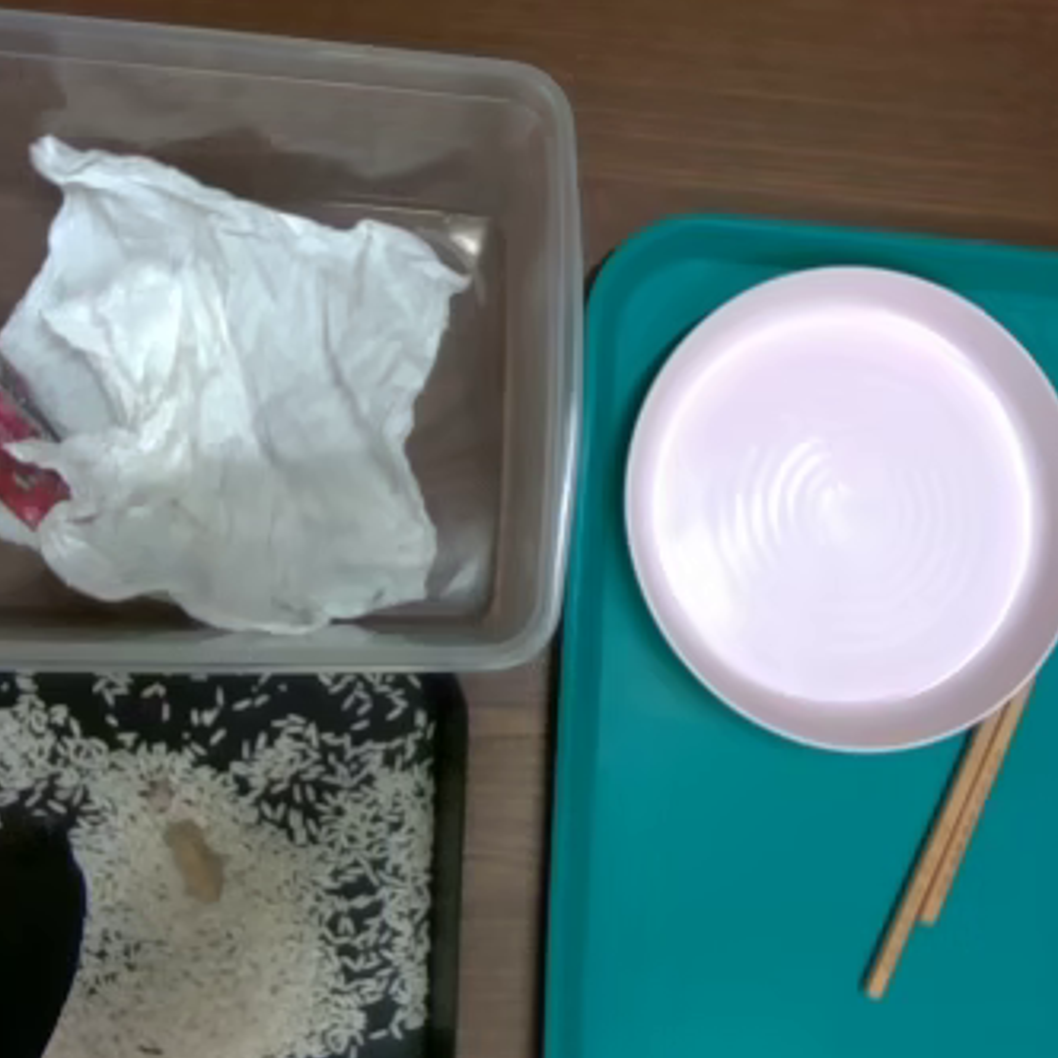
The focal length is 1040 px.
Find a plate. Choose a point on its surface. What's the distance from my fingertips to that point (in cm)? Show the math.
Where the fingertips would meet: at (572, 876), depth ≈ 9.5 cm
Plate: at (855, 489), depth ≈ 41.8 cm
Ahead = object depth − fingertip depth = 41.8 − 9.5 = 32.3 cm
Right of the fingertips ≈ 11.1 cm
Down from the fingertips ≈ -4.2 cm
Total distance = √(ahead² + right² + down²) = √(32.3² + 11.1² + (-4.2)²) = 34.4 cm
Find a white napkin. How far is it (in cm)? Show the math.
Location: (218, 336)
Opposite edges: (1, 349), (401, 444)
Apparent size = √((401 − 1)² + (444 − 349)²) = 411 px
Real size ≈ 14.6 cm
Depth = focal length × real size ÷ apparent size = 1040 × 14.6 ÷ 411 = 36.9 cm
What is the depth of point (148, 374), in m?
0.365
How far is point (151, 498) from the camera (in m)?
0.353
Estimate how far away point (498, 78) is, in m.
0.315
